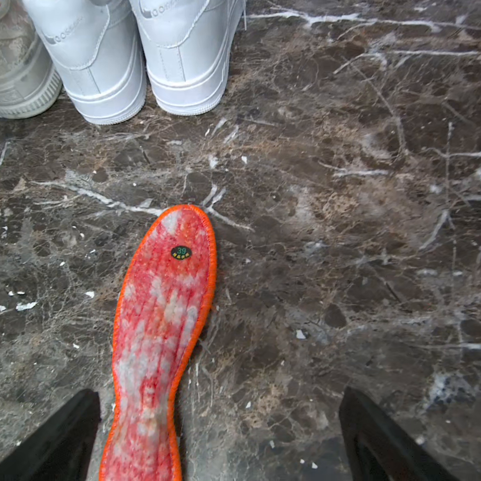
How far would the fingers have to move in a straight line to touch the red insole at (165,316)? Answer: 116mm
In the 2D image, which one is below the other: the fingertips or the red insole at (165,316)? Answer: the fingertips
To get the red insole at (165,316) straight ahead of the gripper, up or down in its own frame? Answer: down
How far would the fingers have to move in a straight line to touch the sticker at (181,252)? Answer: 146mm
